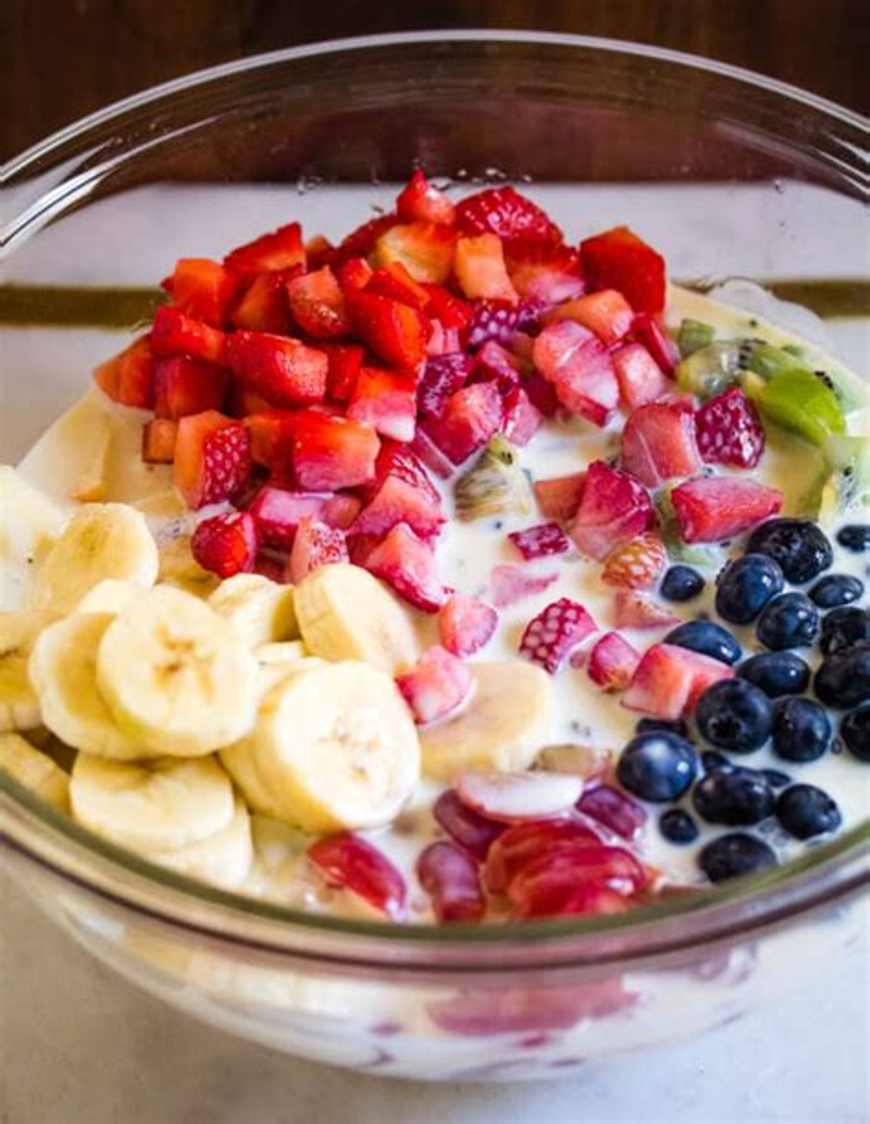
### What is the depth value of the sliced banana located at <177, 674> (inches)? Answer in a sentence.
The sliced banana located at <177, 674> appears at a camera distance of 17.7 inches.

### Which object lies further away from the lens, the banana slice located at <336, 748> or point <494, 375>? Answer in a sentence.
Of the pair the banana slice located at <336, 748> and point <494, 375>, the one farther out is point <494, 375>.

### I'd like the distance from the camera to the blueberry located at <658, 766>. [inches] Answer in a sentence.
The distance from the camera to the blueberry located at <658, 766> is 18.4 inches.

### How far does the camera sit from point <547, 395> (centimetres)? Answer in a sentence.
From where the picture was taken, point <547, 395> is about 56.3 centimetres away.

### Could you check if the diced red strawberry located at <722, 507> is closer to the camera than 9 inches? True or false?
False

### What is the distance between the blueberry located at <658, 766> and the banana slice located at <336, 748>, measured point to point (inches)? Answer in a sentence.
The actual distance between the blueberry located at <658, 766> and the banana slice located at <336, 748> is close to 2.3 inches.

